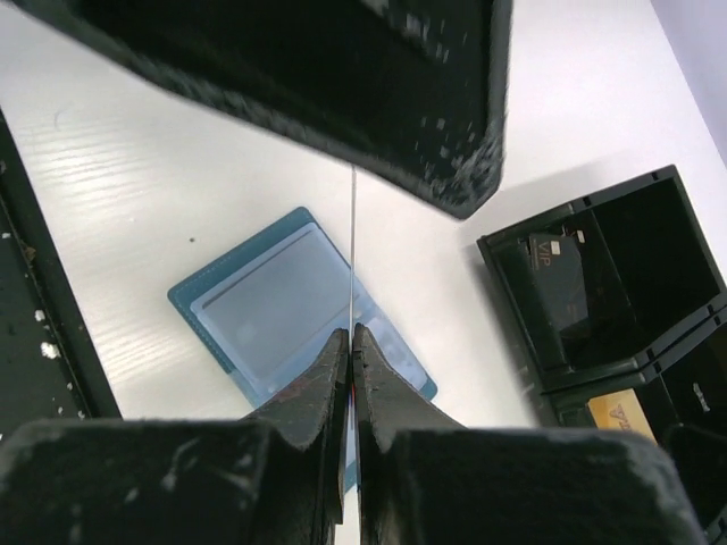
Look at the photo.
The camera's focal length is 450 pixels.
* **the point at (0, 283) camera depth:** 21.6 cm
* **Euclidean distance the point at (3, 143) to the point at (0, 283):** 7.6 cm
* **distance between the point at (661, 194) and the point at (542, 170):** 9.7 cm
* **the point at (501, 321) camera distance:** 34.8 cm
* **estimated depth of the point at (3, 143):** 23.3 cm
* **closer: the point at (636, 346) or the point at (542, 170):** the point at (636, 346)
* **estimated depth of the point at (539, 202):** 39.4 cm
